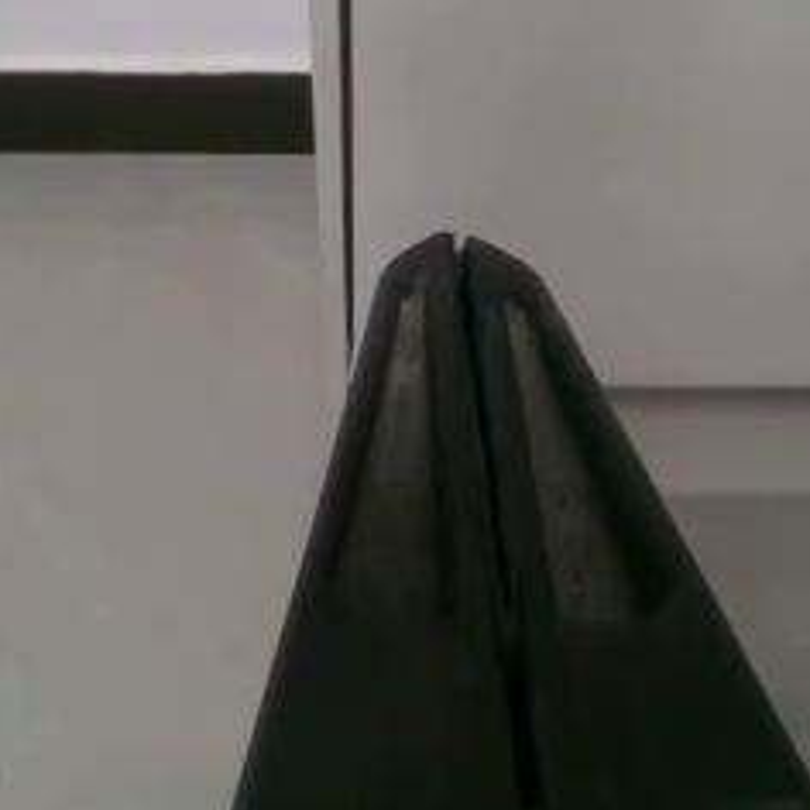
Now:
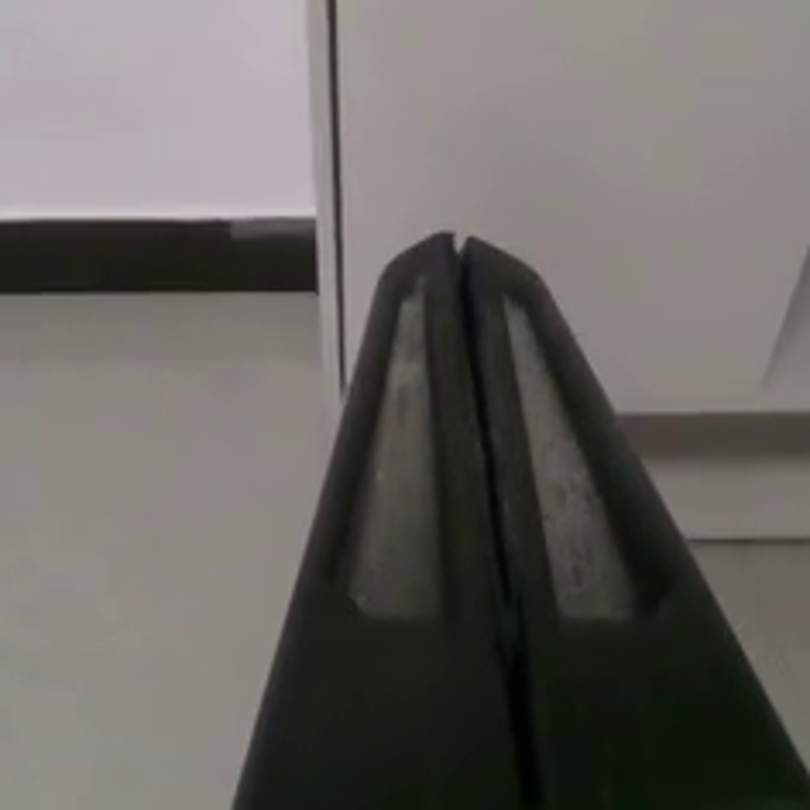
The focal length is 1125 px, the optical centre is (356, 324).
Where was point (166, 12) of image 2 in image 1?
out of view
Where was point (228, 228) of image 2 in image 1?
[211, 82]
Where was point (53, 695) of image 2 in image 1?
[13, 678]
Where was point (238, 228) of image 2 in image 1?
[224, 82]
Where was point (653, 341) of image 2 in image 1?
[746, 322]
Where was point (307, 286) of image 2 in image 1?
[305, 150]
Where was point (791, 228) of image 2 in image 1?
out of view
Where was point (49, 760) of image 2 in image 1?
[11, 759]
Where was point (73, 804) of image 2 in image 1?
out of view
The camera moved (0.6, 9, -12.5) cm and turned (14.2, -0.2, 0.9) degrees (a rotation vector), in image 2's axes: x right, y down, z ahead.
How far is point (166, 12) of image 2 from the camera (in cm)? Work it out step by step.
Same point in image 1: out of view, so can't triangulate
Estimated depth ≈ 65.3 cm
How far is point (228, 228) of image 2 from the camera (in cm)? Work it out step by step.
Same point in image 1: (211, 82)
Lens distortion: small
With the camera's turn undone = (211, 82) rotated by (-14.2, 0.2, -0.9) degrees = (217, 367)
Disparity in y = 367 - 228 = 139 px
Pixels from centre = 367 - 324 = 43 px
Depth = (focal length × move down - pixels from centre × move ahead) / disparity = (1125 × 9 - 43 × (-12.5)) / 139 = (10125 - (-537.5)) / 139 = 10662.5 / 139 = 76.7 cm
